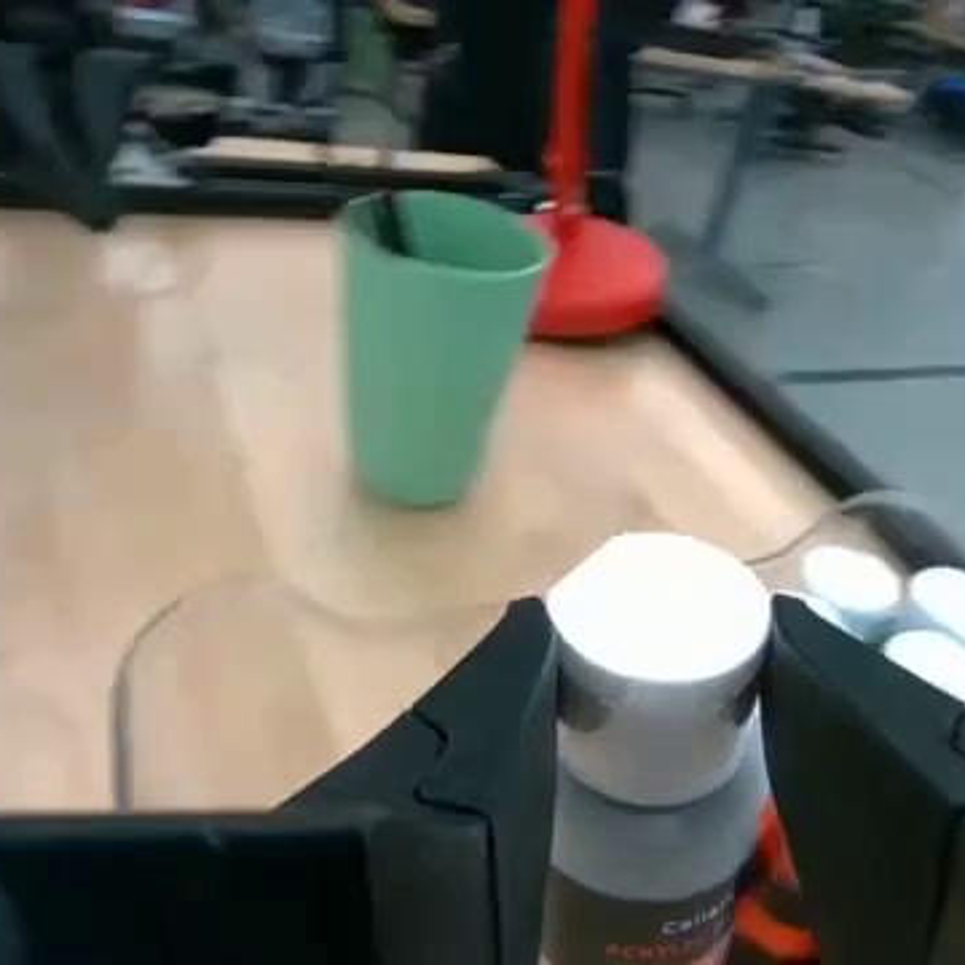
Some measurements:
If you average the pixel positions of the white cap at 660,604 and the green cup at 440,304, is the result to the left or right of the green cup at 440,304? Format: JSON

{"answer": "right"}

Turn the picture a quarter turn clockwise: would the white cap at 660,604 be above or below the green cup at 440,304? Format: JSON

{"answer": "below"}

Pulled directly away from the camera, would the green cup at 440,304 lead the way ahead of the white cap at 660,604? Format: JSON

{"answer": "yes"}

